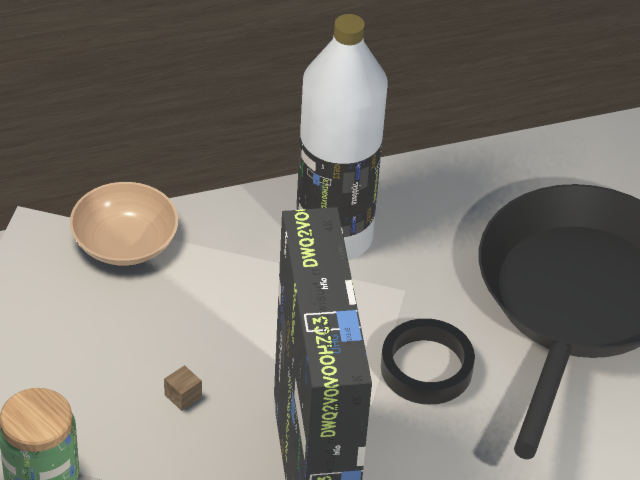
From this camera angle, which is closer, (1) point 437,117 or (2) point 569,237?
(2) point 569,237

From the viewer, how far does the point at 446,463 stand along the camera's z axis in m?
2.00

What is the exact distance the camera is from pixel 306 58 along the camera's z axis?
3.62m

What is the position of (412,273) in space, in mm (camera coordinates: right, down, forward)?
(102, 37, 2178)

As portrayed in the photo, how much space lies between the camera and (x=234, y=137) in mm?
3470

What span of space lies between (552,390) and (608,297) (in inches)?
7.87

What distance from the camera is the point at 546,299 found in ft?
7.07

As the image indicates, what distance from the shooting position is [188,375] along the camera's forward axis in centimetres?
203.1

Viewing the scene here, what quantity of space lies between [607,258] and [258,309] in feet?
1.31

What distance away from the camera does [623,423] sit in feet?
6.72

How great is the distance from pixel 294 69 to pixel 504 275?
1485 millimetres

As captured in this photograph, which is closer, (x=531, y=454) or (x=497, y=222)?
(x=531, y=454)

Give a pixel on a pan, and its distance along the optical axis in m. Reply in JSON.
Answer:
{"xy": [565, 281], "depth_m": 2.174}

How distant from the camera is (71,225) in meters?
2.16

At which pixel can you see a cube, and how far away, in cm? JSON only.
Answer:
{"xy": [183, 387], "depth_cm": 202.0}

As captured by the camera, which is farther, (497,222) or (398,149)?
(398,149)

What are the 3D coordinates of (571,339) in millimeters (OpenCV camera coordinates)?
(271, 107, 2118)

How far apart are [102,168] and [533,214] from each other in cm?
134.3

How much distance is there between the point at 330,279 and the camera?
177.8 centimetres
